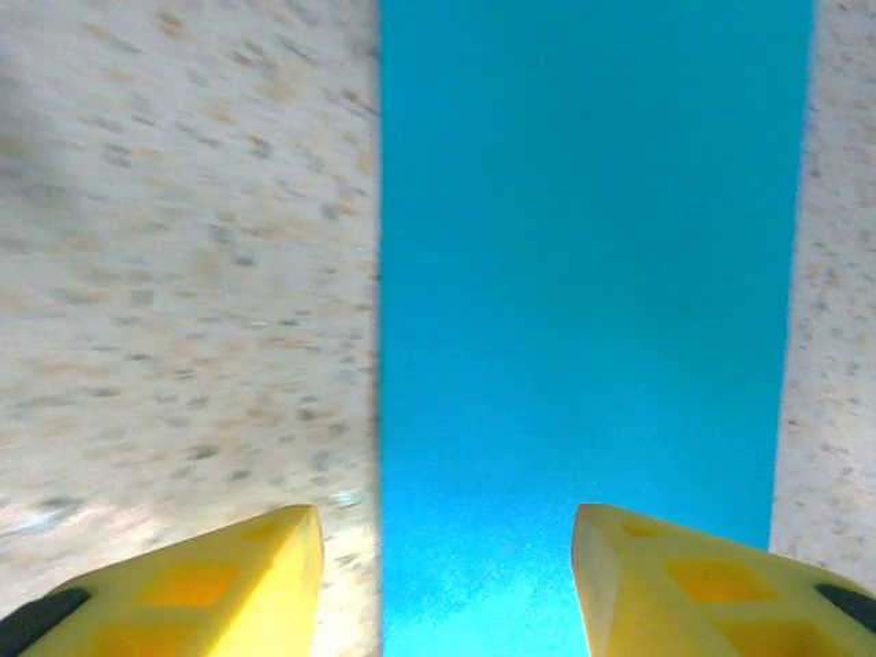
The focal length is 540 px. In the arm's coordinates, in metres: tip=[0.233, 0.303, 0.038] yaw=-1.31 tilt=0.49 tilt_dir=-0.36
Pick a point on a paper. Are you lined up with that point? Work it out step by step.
Paper: at (581, 316)
Going straight down, the gripper lands at: (414, 485)
Offset right in the picture: about 0.040 m
Offset up in the picture: about 0.037 m
Picture right, in the arm's axes = (cos(yaw), sin(yaw)) = (cos(-1.31), sin(-1.31)) = (0.258, -0.966)
Picture up, in the arm's axes = (-sin(yaw), cos(yaw)) = (0.966, 0.258)
Move = offset right * picture right + offset up * picture up = 0.040 * (0.258, -0.966) + 0.037 * (0.966, 0.258) = (0.046, -0.029) m
Goal = tip + move = (0.233, 0.303) + (0.046, -0.029) = (0.279, 0.274) m
Distance to move = sqrt(0.046^2 + (-0.029)^2) = 0.054 m
Lined up (within 0.02 m)? 0.054 >= 0.02, so no
